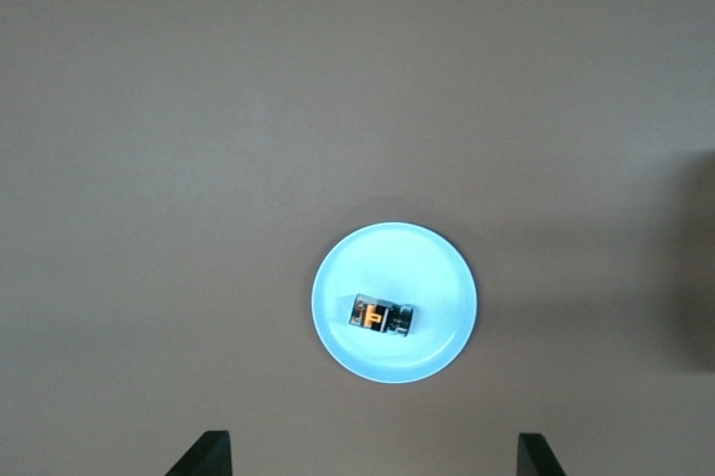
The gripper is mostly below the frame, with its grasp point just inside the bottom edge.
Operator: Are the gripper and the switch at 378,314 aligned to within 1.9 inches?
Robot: Yes.
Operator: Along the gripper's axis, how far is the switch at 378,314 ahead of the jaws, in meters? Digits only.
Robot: 0.368
